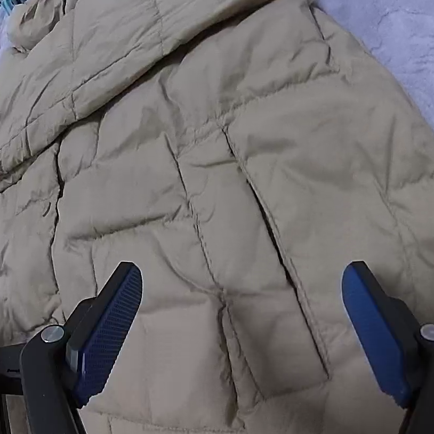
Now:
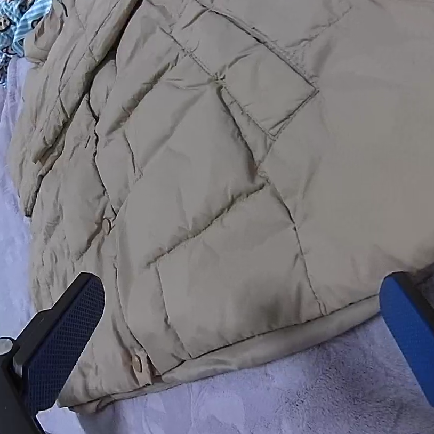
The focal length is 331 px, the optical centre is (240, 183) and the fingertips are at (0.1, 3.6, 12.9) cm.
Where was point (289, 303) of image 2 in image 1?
out of view
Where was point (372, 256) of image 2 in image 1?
out of view
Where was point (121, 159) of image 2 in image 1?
[82, 280]
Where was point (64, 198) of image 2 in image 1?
[11, 264]
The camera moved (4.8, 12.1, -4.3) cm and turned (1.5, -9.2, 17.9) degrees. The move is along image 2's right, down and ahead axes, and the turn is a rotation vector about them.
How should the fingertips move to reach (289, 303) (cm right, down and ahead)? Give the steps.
Match in image 1: out of view, so can't triangulate
Estimated depth ≈ 14.4 cm
Right of the camera ≈ 2.3 cm
Down from the camera ≈ 5.5 cm
Offset = (right, down, depth) - fingertips = (2.3, 5.5, 14.4) - (0.1, 3.6, 12.9) = (2.2, 1.9, 1.5) cm
Would closing now pinch that exact spot? no
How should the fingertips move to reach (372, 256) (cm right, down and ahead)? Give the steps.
Match in image 1: out of view, so can't triangulate
Estimated depth ≈ 11.9 cm
Right of the camera ≈ 5.1 cm
Down from the camera ≈ 2.8 cm
Offset = (right, down, depth) - fingertips = (5.1, 2.8, 11.9) - (0.1, 3.6, 12.9) = (5.0, -0.8, -1.0) cm
Would closing now pinch that exact spot? maybe
